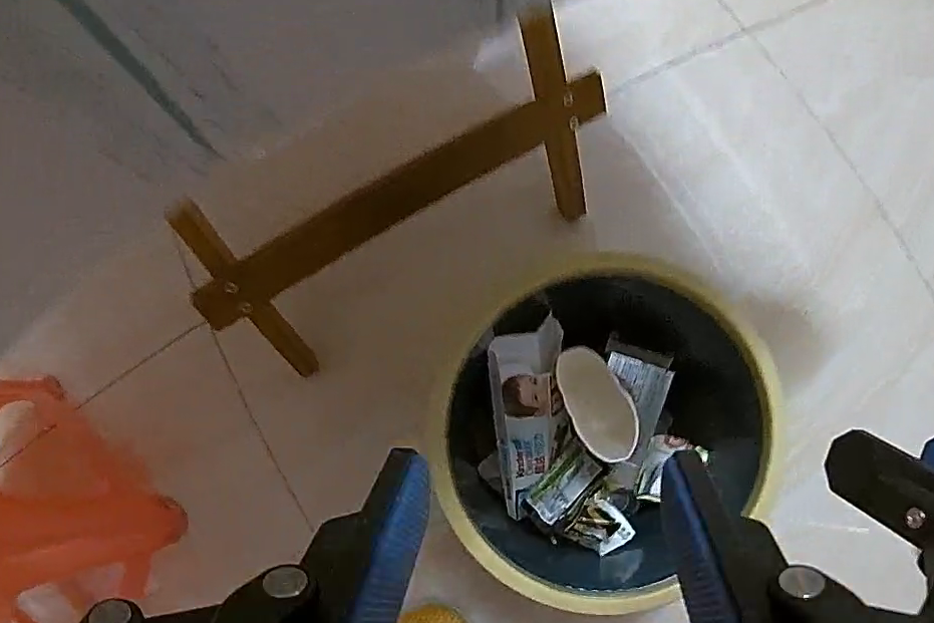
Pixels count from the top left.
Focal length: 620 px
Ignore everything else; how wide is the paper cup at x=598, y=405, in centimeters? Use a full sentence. Side to side, the width of the paper cup at x=598, y=405 is about 5.0 centimeters.
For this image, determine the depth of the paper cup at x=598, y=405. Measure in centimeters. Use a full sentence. The camera is separated from the paper cup at x=598, y=405 by 49.7 centimeters.
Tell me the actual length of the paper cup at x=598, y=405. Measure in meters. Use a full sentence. The estimated length of the paper cup at x=598, y=405 is 0.105 meters.
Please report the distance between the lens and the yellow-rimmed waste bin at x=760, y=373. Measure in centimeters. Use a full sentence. Measured from the camera, the yellow-rimmed waste bin at x=760, y=373 is 39.7 centimeters away.
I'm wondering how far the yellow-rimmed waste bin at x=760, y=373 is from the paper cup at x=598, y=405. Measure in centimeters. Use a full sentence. The direct distance between the paper cup at x=598, y=405 and the yellow-rimmed waste bin at x=760, y=373 works out to 14.7 centimeters.
